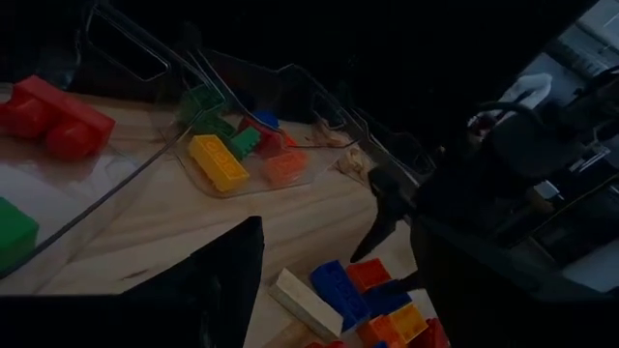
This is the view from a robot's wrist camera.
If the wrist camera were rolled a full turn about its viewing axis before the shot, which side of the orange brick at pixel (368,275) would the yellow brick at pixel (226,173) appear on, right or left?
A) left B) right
A) left
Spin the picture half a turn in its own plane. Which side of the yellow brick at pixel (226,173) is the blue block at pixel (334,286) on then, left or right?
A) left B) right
A) left
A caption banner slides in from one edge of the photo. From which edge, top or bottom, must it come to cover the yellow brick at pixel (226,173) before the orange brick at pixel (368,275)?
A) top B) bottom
A) top
